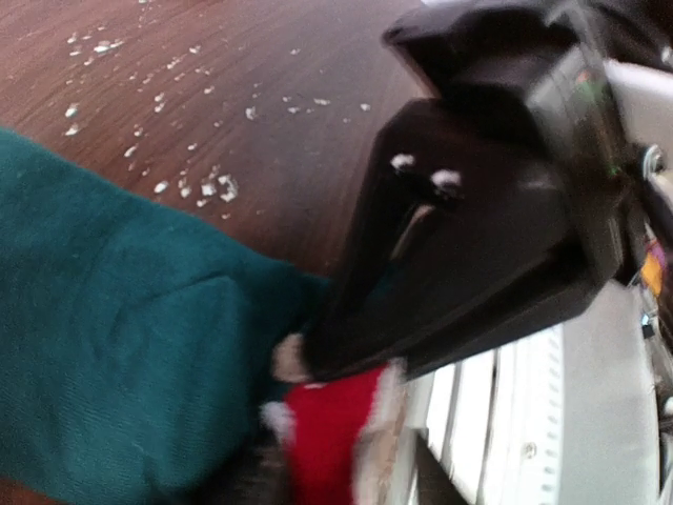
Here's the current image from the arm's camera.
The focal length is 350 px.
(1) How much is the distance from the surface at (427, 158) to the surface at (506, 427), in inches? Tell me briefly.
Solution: ~5.8 in
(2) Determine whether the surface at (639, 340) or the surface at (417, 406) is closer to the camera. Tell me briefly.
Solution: The surface at (417, 406) is nearer the lens.
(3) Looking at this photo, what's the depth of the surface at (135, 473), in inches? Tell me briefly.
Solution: Roughly 2.5 in.
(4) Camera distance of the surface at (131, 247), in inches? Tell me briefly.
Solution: Looks like 3.4 in.
